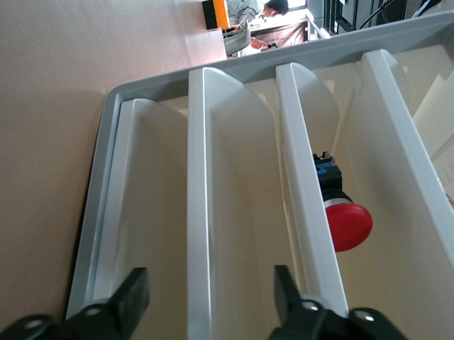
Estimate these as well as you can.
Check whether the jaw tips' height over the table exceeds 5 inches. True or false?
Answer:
false
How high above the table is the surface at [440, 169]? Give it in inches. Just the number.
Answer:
10.6
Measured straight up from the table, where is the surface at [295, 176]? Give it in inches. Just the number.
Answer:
5.7
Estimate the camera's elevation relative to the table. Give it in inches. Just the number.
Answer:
5.1
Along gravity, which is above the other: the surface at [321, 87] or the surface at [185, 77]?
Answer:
surface at [321, 87]
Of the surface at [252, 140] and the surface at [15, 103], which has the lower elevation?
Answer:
surface at [15, 103]
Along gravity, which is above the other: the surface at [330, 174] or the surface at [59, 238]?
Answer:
surface at [330, 174]
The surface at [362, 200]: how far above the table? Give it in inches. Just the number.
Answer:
7.8
